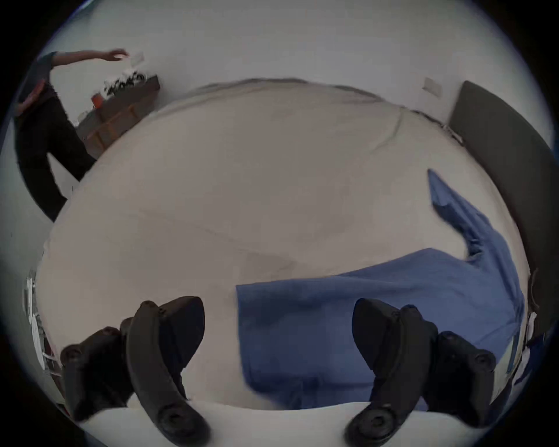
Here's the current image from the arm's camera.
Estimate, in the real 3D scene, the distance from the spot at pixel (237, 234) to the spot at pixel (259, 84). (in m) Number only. 0.912
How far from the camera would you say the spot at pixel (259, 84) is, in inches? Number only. 26.6
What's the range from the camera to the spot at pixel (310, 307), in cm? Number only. 13.4
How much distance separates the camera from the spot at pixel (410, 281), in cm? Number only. 14.2
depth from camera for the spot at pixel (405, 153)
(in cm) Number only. 29.9
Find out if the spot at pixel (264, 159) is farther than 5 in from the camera yes
